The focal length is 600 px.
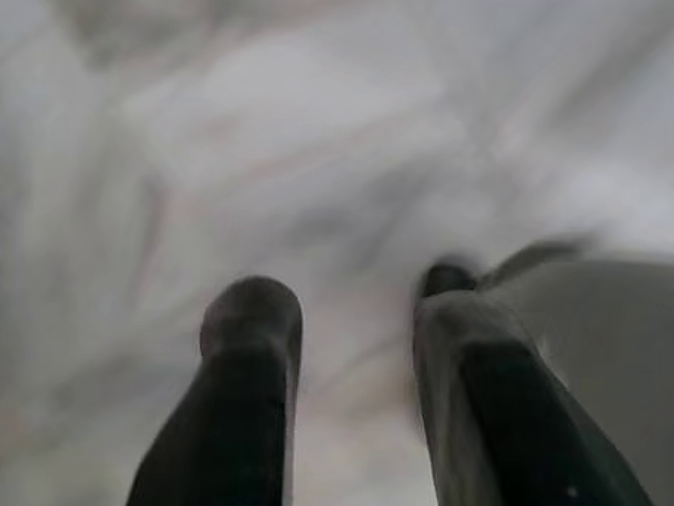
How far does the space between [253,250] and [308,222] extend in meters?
0.063

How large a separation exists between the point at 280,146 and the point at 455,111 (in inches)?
6.91

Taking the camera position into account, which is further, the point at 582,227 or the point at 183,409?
the point at 582,227

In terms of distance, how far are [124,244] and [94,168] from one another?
84 millimetres

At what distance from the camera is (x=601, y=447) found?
0.063 m

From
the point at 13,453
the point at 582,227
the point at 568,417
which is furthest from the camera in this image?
the point at 13,453

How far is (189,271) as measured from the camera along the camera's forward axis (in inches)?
24.56

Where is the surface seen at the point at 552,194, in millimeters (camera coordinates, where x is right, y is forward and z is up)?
(208, 595, 56)

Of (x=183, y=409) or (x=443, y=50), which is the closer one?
(x=183, y=409)

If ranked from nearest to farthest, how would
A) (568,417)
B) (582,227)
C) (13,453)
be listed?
(568,417) < (582,227) < (13,453)

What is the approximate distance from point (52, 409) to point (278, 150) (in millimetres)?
420

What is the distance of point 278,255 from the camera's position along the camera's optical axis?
0.618m

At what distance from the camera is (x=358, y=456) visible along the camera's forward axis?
2.078ft

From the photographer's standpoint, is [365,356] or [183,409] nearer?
[183,409]

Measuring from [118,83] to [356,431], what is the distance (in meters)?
0.437

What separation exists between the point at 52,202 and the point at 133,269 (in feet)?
0.370

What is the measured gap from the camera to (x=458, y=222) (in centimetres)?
60.9

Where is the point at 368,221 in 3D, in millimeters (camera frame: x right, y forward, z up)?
(31, 611, 31)

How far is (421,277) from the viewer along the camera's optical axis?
61.6 cm

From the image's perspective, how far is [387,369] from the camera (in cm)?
62.4

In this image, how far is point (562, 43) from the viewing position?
0.590 meters

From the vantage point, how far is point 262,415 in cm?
6.3

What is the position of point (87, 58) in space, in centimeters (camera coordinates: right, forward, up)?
(-25.4, 61.1, 19.8)
